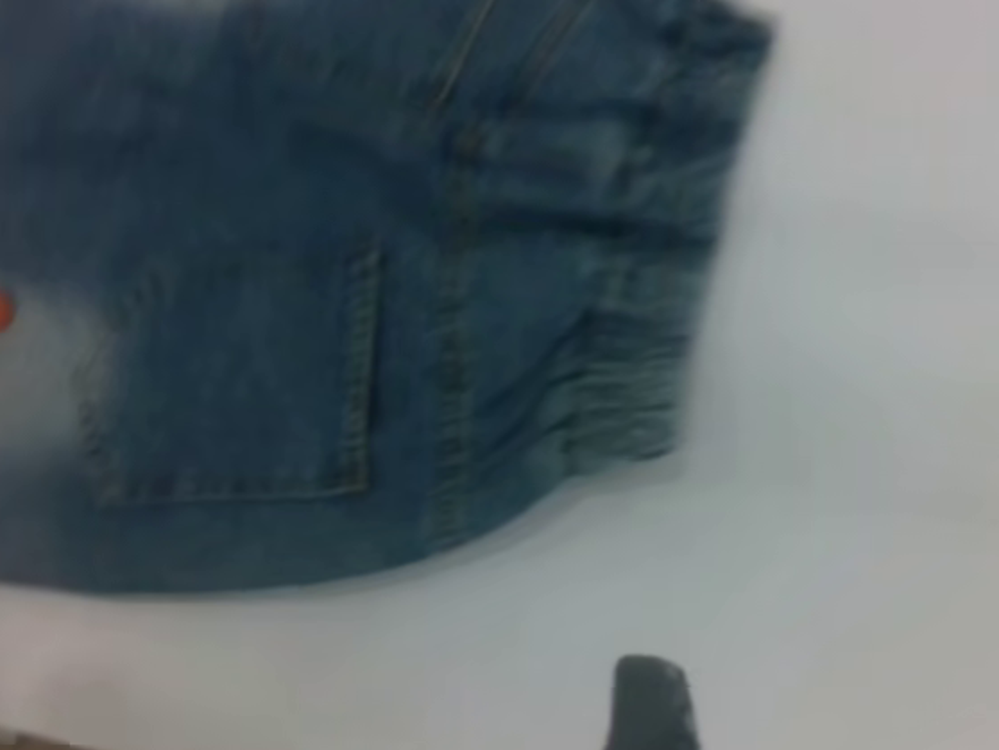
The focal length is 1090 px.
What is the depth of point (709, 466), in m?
0.406
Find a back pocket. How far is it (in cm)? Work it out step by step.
Location: (228, 376)
Edge pixels: (77, 384), (372, 371)
Span in pixels = √((372 - 77)² + (384 - 371)²) = 295 px
Real span ≈ 13.1 cm
Depth = focal length · real span / span in pixels = 1090 · 13.1 / 295 = 48.4 cm
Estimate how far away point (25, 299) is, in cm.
49.3
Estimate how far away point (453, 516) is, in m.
0.415
